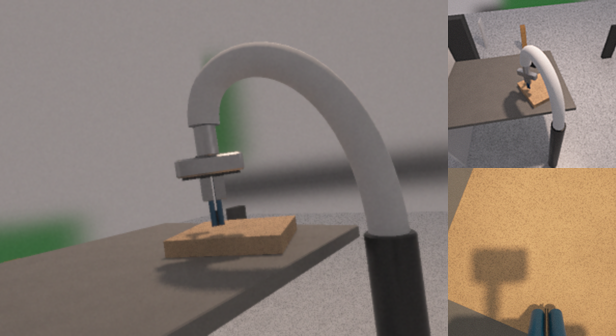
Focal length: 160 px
[request] What's the depth of the point at [609, 325] in this frame? [cm]
[reply] 16.5
[request] What's the depth of the point at [463, 206] in this frame? [cm]
[reply] 14.9
[request] What's the depth of the box at [565, 245] in this frame? [cm]
[reply] 15.0
